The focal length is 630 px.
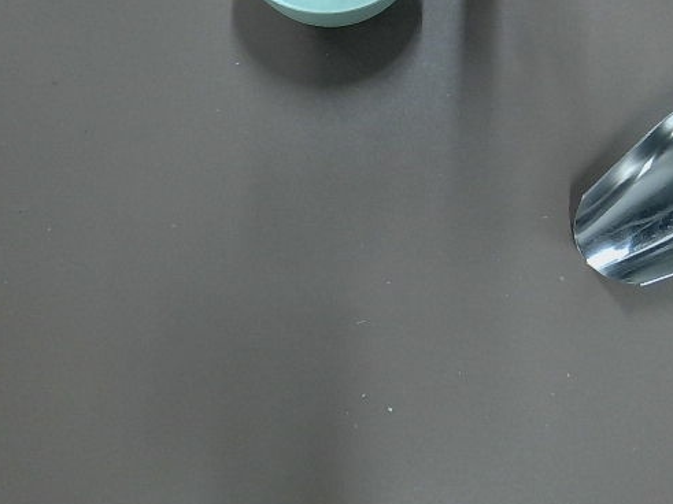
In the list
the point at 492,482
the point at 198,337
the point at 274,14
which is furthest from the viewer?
the point at 274,14

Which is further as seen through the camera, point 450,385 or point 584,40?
point 584,40

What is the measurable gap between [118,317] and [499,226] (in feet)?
0.87

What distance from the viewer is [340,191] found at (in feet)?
1.43

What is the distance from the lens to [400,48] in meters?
0.45

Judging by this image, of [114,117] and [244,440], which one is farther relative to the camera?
[114,117]

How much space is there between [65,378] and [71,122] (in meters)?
0.18

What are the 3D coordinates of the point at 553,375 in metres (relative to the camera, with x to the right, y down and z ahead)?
(0.141, 0.081, 0.408)

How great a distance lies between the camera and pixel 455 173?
0.43 metres

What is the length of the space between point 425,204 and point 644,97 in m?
0.17

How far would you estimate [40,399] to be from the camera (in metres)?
0.43

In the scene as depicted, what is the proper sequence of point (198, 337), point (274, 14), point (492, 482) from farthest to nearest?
point (274, 14) → point (198, 337) → point (492, 482)

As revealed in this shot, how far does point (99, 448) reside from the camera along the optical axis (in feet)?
1.38

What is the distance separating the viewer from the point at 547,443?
1.321ft

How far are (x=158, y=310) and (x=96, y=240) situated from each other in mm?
66

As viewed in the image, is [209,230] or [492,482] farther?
[209,230]

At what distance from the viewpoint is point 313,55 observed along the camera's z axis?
452 mm

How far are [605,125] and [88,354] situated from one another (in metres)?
0.38

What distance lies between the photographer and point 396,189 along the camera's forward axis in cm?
43.3

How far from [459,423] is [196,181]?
0.793 feet

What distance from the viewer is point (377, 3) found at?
40.1 cm

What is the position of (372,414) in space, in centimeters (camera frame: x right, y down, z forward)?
(2.3, 10.6, 41.3)

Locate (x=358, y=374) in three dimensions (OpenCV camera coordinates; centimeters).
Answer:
(1.5, 8.1, 41.7)
